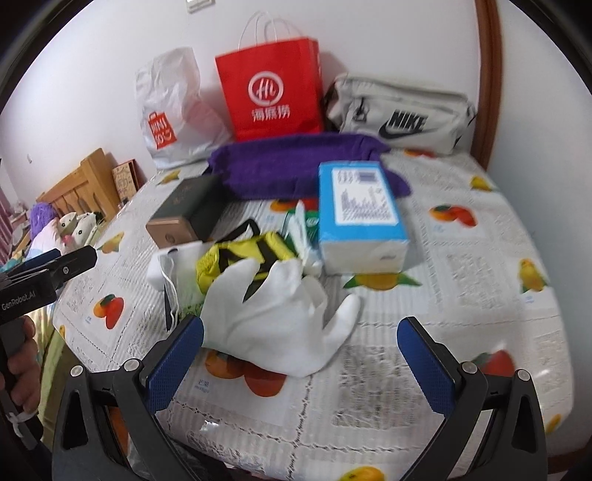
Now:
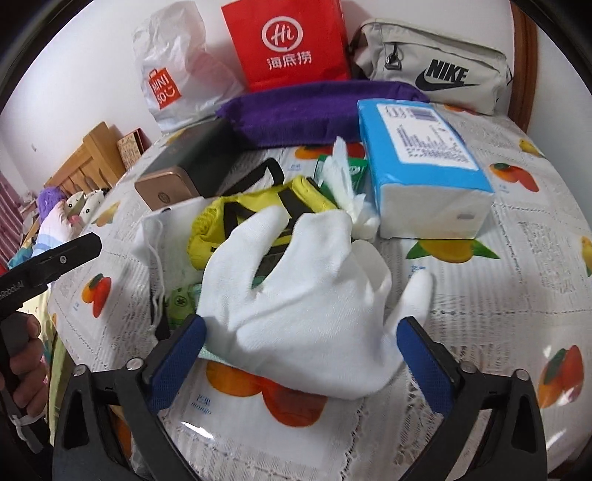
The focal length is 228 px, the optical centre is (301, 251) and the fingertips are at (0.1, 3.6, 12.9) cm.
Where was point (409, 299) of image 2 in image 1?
[341, 314]
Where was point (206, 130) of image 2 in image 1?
[202, 186]
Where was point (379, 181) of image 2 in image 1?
[321, 237]
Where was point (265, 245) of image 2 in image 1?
[248, 280]
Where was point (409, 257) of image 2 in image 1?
[345, 287]
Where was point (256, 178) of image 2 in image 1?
[241, 231]
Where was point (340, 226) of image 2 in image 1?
[295, 269]
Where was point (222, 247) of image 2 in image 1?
[218, 279]
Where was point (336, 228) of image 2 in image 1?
[293, 270]
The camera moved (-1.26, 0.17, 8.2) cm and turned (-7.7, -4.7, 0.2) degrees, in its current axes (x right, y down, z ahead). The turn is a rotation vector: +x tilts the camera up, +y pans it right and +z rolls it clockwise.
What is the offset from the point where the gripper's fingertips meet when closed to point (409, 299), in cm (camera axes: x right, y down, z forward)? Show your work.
Same point in image 1: (341, 314)
Lens distortion: too large to triangulate
Depth ≈ 12.9 cm
Right of the camera ≈ 6.8 cm
Down from the camera ≈ 3.0 cm
From the fingertips = (right, down, depth) - fingertips = (6.8, 3.0, 12.9) - (0.1, 3.6, 12.9) = (6.7, -0.6, 0.0) cm
Would the fingertips close on that exact spot? no
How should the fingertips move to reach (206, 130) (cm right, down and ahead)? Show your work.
Same point in image 1: (202, 186)
Lens distortion: too large to triangulate
Depth ≈ 22.4 cm
Right of the camera ≈ -11.2 cm
Down from the camera ≈ -14.2 cm
From the fingertips = (right, down, depth) - fingertips = (-11.2, -14.2, 22.4) - (0.1, 3.6, 12.9) = (-11.3, -17.8, 9.5) cm
Would the fingertips close on that exact spot? no
